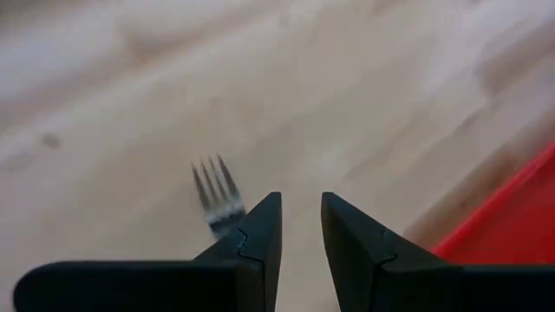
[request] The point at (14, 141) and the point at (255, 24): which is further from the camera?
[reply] In terms of distance to the camera, between the point at (14, 141) and the point at (255, 24) the larger belongs to the point at (255, 24).
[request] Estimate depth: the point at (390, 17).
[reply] The camera sees the point at (390, 17) at a depth of 11.8 inches.
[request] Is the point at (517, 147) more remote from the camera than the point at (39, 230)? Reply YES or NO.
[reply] YES.
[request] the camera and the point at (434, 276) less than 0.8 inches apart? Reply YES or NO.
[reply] NO.
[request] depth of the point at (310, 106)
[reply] The point at (310, 106) appears at a camera distance of 10.4 inches.
